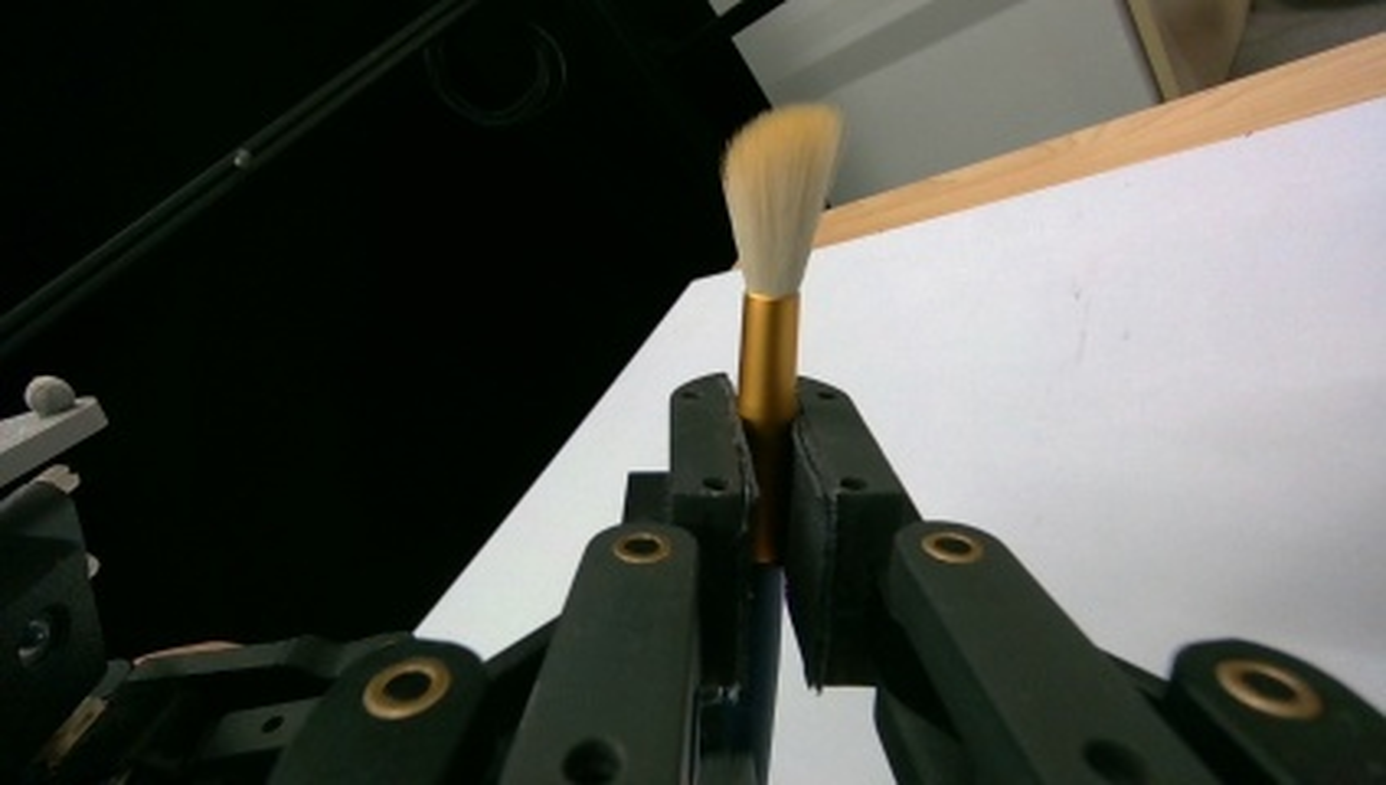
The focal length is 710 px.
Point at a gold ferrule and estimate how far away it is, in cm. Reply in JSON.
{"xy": [766, 384], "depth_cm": 9.6}
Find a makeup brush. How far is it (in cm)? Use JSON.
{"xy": [782, 148], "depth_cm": 8.5}
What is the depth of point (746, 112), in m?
1.470
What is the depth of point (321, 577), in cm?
118.0
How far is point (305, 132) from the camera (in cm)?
116.0
